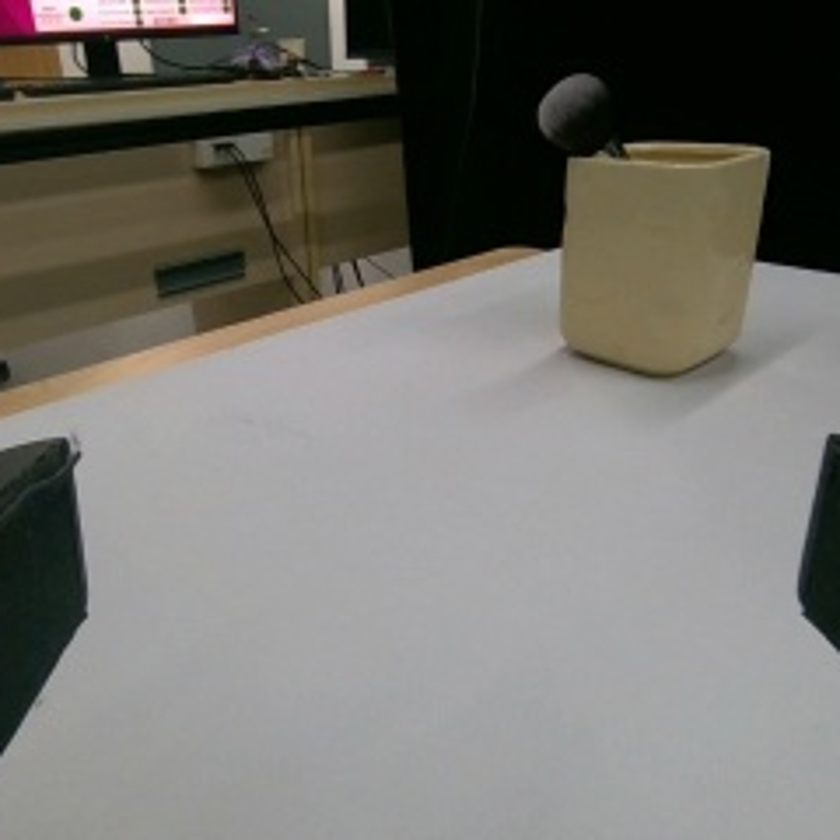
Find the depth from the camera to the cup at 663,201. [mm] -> It's roughly 362 mm from the lens.
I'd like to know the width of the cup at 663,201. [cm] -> Maybe 10 cm.
